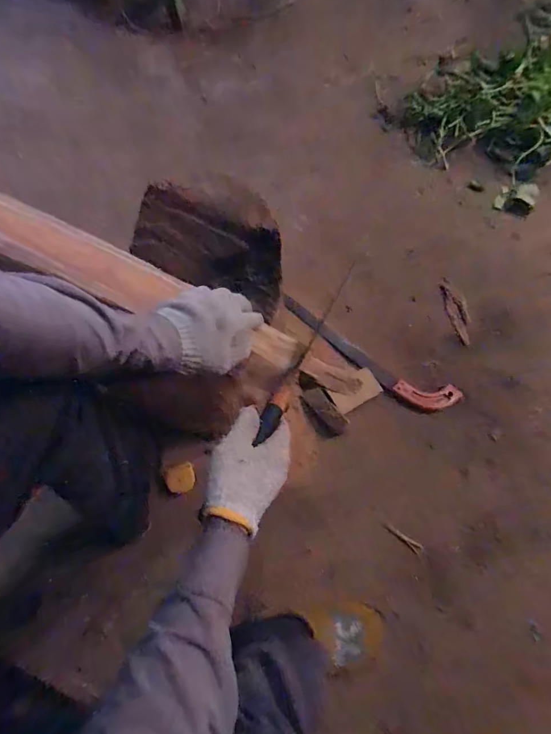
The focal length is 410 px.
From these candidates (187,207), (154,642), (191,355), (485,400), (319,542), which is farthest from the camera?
(485,400)

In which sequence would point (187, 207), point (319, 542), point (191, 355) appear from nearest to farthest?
point (191, 355) → point (187, 207) → point (319, 542)

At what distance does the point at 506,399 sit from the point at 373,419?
315 mm

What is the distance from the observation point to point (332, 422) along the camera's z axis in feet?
2.906

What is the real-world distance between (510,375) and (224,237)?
29.78 inches

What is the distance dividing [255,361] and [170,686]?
361 mm

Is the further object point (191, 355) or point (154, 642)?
point (191, 355)

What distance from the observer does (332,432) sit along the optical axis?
89.3cm

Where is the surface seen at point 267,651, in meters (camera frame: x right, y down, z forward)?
(-0.012, 0.429, 0.602)

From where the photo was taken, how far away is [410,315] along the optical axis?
1.014 meters

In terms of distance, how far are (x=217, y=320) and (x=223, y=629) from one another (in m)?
0.338

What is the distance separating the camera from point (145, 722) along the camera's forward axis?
277mm

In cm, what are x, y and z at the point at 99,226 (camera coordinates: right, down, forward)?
(-31.9, -25.3, 76.0)

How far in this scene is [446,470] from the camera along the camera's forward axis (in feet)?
2.818

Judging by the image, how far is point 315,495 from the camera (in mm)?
875

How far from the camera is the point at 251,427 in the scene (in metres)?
0.463

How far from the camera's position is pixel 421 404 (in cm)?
91.6

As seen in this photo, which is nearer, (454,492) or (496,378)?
(454,492)

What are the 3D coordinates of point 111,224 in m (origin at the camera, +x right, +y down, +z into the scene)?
(-0.298, -0.259, 0.765)

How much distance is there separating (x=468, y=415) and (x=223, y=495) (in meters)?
0.707

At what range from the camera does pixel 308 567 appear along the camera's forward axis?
0.806m

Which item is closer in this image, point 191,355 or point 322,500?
point 191,355

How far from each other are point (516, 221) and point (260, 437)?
1060mm
